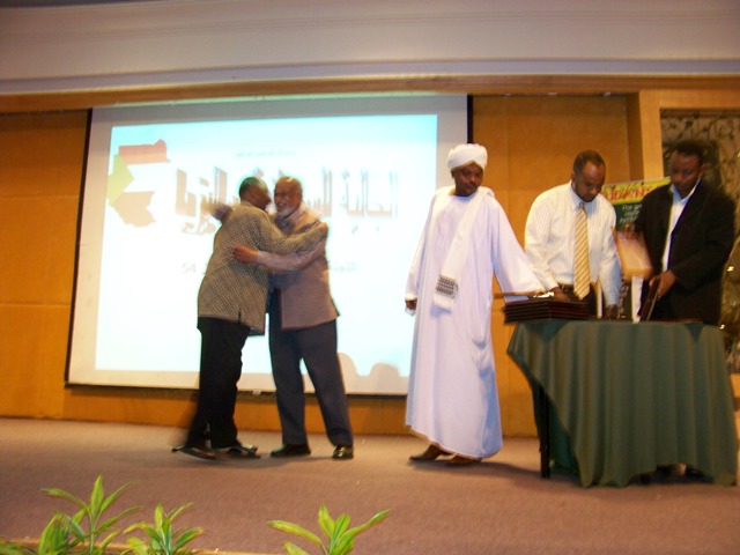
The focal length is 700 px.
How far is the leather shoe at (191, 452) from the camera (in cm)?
395.0
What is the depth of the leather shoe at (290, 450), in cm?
400.0
